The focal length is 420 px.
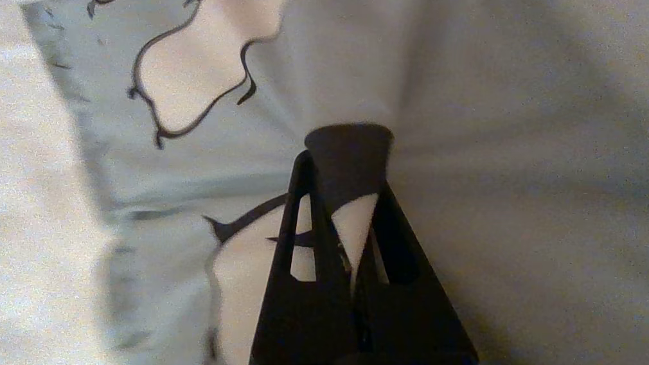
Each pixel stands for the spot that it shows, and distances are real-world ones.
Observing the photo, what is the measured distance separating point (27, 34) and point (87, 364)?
0.472m

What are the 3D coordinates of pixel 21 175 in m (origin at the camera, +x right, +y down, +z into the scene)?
(-0.391, -0.008, 0.515)

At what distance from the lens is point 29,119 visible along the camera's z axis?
537mm

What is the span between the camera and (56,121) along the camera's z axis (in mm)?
515

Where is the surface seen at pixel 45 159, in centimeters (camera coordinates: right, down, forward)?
(-35.3, -2.9, 50.7)

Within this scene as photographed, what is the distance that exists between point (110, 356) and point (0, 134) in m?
0.368

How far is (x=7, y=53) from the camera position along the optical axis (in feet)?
1.927

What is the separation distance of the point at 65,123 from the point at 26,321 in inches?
9.39

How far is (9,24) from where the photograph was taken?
0.600 m

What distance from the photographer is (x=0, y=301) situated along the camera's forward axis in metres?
0.475

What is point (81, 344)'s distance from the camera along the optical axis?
1.375ft

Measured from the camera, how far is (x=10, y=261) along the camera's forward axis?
486 millimetres

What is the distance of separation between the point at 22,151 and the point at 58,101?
0.081 meters

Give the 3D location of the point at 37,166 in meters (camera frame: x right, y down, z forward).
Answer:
(-0.365, -0.021, 0.508)

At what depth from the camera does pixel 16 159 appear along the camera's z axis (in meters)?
0.527

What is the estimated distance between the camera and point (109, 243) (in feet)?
1.438
